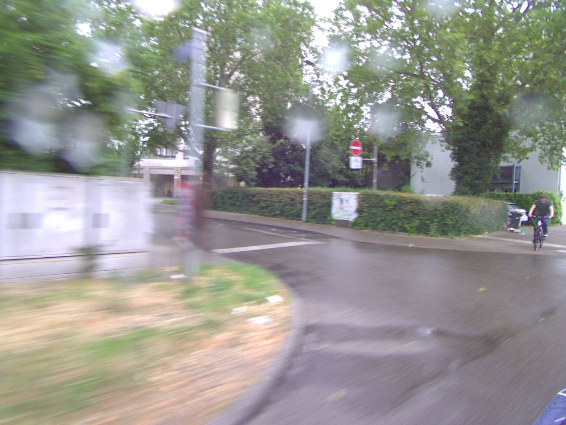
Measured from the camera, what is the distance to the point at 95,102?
7.66 m

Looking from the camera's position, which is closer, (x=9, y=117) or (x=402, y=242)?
(x=9, y=117)

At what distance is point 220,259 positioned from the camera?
800 centimetres

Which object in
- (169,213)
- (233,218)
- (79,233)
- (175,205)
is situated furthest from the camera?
(175,205)

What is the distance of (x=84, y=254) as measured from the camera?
5.39m

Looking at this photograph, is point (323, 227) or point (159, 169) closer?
point (323, 227)

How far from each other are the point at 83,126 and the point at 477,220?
14.9m

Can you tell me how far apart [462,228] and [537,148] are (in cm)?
1223

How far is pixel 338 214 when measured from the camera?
17.2m

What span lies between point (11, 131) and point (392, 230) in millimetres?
12511

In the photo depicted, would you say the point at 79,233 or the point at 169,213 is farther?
the point at 169,213

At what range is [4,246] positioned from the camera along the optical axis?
467 centimetres

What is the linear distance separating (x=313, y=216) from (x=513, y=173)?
17.6 metres

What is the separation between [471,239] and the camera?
1416 centimetres

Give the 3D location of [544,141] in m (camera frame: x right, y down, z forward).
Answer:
(15.03, -3.92, 23.36)

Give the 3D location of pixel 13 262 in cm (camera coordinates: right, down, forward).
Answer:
(-345, 61, 479)

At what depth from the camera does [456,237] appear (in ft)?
47.8

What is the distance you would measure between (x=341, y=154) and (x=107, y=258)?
28611 mm

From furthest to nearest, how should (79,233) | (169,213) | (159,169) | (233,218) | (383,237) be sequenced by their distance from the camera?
(159,169) → (169,213) → (233,218) → (383,237) → (79,233)

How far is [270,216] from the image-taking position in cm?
2033

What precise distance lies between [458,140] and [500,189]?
12.9 meters

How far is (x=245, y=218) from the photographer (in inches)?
755

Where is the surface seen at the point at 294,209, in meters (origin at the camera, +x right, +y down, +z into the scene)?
(0.56, -0.16, 19.12)
